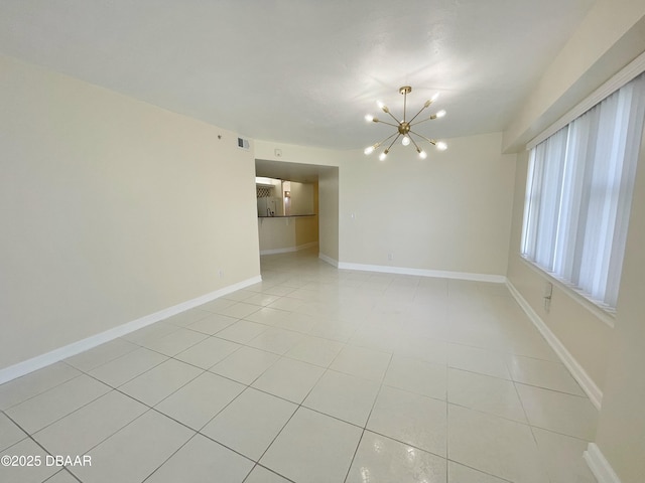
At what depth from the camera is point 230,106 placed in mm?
2736

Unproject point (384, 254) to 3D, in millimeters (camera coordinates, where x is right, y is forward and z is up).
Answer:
(1269, 4945, -258)

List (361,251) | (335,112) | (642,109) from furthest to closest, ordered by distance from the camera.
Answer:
(361,251) → (335,112) → (642,109)

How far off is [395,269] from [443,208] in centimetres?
145

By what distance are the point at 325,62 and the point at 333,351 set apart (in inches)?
97.0

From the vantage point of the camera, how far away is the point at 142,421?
149cm

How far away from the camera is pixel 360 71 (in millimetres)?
2062

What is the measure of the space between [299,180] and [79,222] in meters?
5.74

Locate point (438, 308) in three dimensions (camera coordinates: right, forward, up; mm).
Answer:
(1530, 3174, -881)

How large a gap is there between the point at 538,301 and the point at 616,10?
8.27ft

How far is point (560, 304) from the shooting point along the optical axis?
2.18 metres

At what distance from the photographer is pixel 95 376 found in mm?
1909

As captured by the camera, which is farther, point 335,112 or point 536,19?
point 335,112

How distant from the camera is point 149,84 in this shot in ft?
7.35

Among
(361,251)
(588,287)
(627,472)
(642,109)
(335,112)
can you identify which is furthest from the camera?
(361,251)

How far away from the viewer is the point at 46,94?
1.98 meters

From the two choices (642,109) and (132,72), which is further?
(132,72)

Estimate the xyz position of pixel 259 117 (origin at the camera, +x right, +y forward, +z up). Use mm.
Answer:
(-801, 3072, 1584)

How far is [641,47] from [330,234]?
4.81m

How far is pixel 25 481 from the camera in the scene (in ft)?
3.82

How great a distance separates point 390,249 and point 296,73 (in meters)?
3.59

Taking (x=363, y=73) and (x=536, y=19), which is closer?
(x=536, y=19)

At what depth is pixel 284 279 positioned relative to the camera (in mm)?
4590
